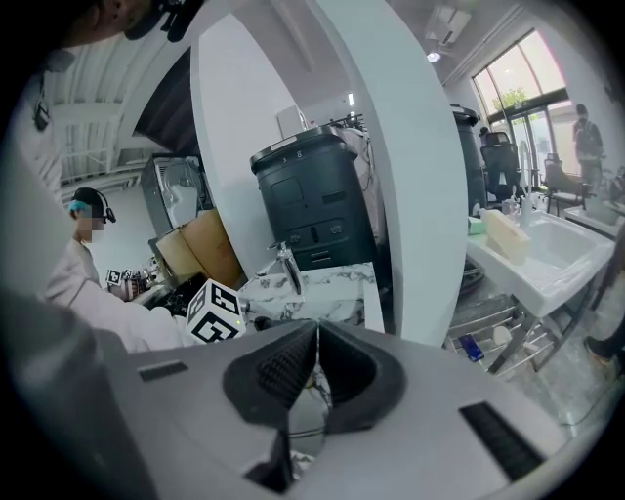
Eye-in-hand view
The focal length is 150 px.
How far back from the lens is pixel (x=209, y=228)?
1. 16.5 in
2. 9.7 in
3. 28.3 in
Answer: 3.
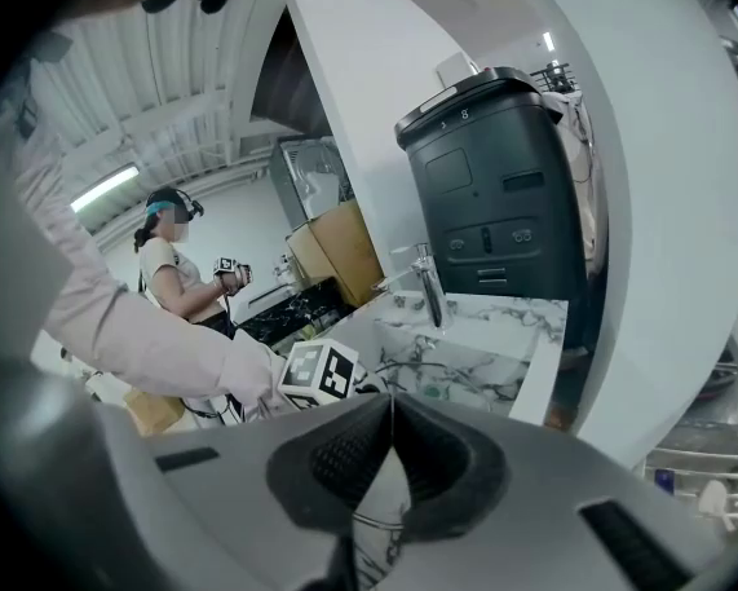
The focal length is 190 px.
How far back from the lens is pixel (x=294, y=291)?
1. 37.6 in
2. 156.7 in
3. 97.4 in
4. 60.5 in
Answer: 1.
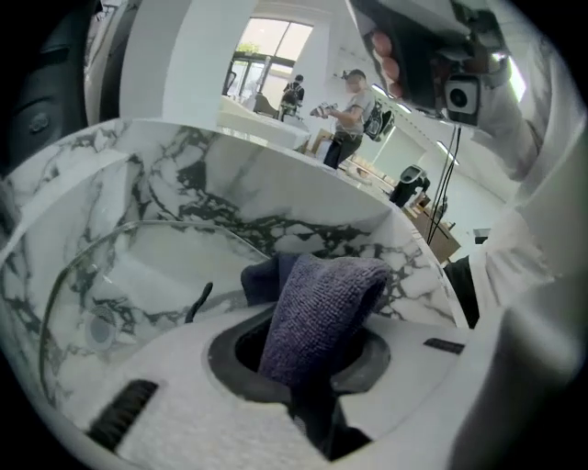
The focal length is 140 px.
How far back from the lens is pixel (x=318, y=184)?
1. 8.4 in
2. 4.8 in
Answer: 2.
